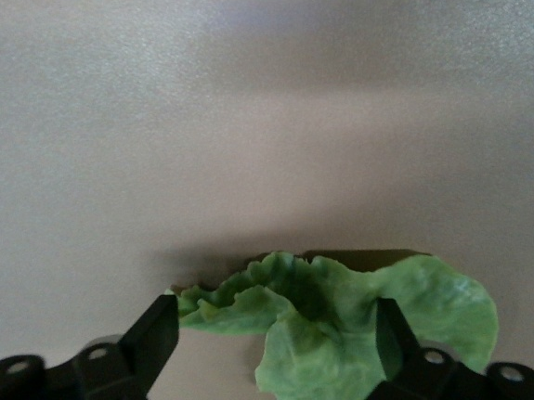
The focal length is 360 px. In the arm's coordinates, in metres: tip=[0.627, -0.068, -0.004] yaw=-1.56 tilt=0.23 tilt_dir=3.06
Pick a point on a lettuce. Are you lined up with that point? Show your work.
Lettuce: at (326, 321)
Spot straight below the gripper: (277, 317)
Offset right in the picture ≈ 0.022 m
Offset up in the picture ≈ 0.007 m
Picture right, in the arm's axes = (cos(yaw), sin(yaw)) = (cos(-1.56), sin(-1.56)) = (0.011, -1.000)
Picture up, in the arm's axes = (-sin(yaw), cos(yaw)) = (1.000, 0.011)
Move = offset right × picture right + offset up × picture up = 0.022 × (0.011, -1.000) + 0.007 × (1.000, 0.011) = (0.007, -0.022) m
Goal = tip + move = (0.627, -0.068) + (0.007, -0.022) = (0.634, -0.090) m
Length of the move = √(0.007² + (-0.022)²) = 0.023 m
Lined up (within 0.02 m)? 0.023 ≥ 0.02, so no
